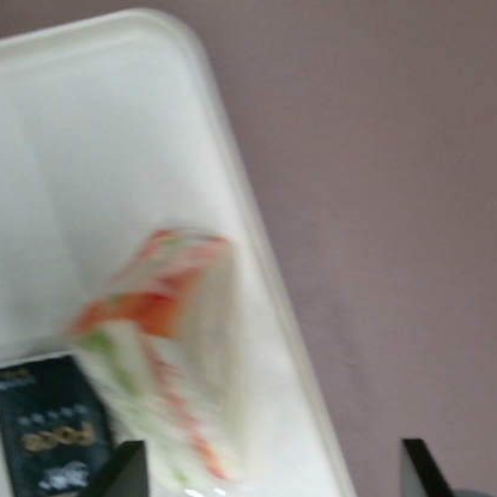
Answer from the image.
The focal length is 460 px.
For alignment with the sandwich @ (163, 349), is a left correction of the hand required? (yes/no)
yes
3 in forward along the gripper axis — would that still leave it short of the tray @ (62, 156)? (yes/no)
yes
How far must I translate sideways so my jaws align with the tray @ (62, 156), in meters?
0.131 m left, approximately.
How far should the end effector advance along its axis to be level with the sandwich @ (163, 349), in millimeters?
Approximately 49 mm.
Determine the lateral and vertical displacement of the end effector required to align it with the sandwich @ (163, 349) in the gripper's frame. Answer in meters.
Shift 0.053 m left and 0.020 m up.
